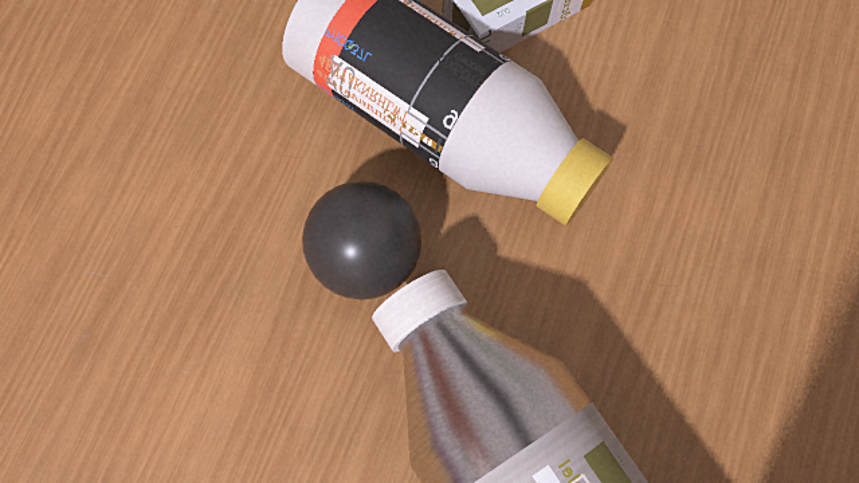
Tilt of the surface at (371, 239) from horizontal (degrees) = 22 degrees
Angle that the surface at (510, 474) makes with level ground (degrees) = 15 degrees
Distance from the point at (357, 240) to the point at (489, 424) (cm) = 7.6 cm
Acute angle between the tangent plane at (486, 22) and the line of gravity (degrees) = 89 degrees
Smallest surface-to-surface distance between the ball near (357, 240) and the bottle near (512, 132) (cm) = 1.8 cm
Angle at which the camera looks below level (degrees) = 72 degrees
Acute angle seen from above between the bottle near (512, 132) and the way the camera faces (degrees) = 54 degrees
